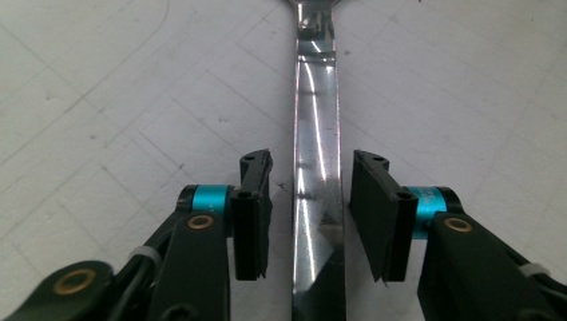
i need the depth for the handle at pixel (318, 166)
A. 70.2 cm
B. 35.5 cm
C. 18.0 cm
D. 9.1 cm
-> D.
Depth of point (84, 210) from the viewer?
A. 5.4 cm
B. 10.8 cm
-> B.
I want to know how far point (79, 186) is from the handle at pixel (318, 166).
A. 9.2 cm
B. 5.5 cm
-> A.
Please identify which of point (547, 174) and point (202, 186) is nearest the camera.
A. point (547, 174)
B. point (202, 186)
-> B.
